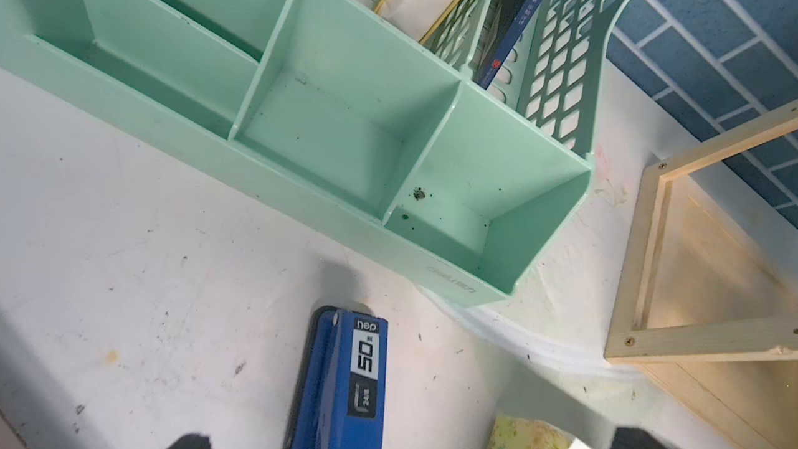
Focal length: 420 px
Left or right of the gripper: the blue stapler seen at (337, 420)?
left
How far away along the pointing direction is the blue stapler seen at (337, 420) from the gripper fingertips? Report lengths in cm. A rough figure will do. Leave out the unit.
5
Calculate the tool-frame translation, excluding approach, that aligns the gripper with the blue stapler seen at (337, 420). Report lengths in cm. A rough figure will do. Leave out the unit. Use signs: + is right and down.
-3, 6
